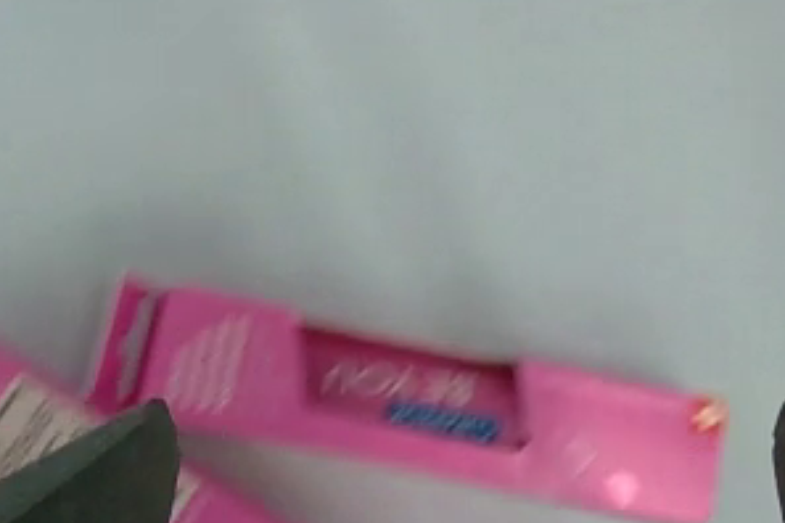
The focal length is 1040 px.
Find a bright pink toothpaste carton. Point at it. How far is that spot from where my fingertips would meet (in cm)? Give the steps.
Where the fingertips would meet: at (472, 429), depth ≈ 14.9 cm
Bright pink toothpaste carton: at (239, 365), depth ≈ 27.1 cm
Ahead = object depth − fingertip depth = 27.1 − 14.9 = 12.2 cm
Right of the fingertips ≈ -6.3 cm
Down from the fingertips ≈ -0.2 cm
Total distance = √(ahead² + right² + down²) = √(12.2² + (-6.3)² + (-0.2)²) = 13.7 cm
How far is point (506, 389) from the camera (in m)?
0.29
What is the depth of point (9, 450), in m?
0.26
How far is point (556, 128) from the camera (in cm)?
33.4
